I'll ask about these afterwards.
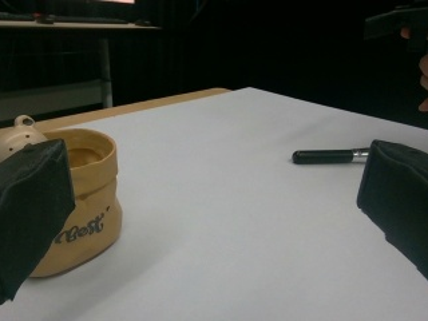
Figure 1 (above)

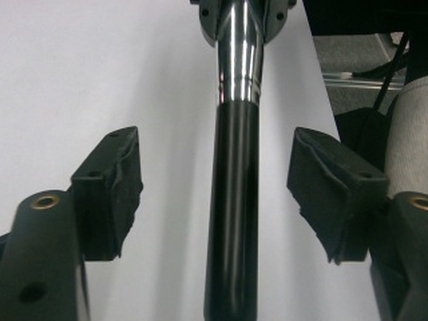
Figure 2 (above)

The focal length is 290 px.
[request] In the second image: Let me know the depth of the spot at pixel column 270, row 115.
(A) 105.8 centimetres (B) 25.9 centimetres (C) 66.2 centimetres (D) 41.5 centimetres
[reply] (B)
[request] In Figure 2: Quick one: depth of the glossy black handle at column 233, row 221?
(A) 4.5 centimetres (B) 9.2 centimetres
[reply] (B)
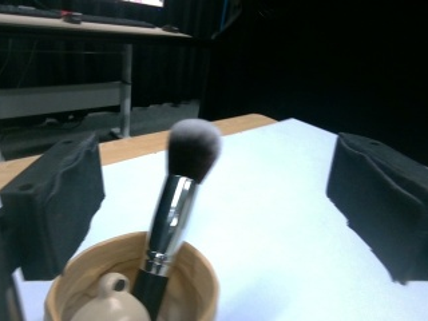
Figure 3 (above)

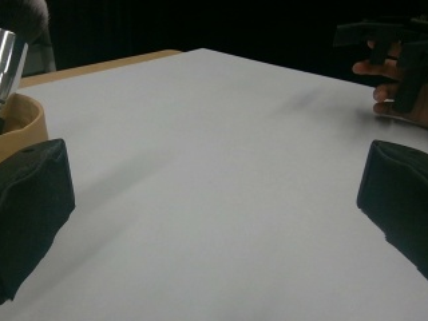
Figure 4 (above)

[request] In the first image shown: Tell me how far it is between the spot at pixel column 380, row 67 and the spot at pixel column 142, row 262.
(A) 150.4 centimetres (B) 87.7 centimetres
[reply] (B)
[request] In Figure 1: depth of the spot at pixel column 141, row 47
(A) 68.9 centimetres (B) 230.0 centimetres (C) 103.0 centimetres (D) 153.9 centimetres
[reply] (B)
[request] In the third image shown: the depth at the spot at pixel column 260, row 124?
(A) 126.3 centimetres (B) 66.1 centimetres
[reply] (B)
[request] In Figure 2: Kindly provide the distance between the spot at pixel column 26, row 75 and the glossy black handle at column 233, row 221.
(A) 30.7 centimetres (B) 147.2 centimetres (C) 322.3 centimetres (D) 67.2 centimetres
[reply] (A)
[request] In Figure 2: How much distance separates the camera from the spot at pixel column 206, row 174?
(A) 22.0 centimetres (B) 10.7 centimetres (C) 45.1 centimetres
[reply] (A)
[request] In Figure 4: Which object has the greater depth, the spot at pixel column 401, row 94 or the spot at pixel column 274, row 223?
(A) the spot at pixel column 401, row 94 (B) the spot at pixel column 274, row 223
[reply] (A)
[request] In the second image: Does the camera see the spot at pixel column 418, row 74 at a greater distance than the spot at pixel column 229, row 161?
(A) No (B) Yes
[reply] (B)
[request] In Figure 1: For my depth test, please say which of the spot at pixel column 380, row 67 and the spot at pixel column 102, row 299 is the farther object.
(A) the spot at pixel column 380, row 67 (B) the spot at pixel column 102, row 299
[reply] (A)
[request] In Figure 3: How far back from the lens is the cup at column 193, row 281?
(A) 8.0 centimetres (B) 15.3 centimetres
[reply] (B)
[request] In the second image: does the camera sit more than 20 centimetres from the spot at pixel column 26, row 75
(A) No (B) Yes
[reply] (B)
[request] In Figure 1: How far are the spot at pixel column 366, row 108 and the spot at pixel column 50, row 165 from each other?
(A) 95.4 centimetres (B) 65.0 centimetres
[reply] (A)
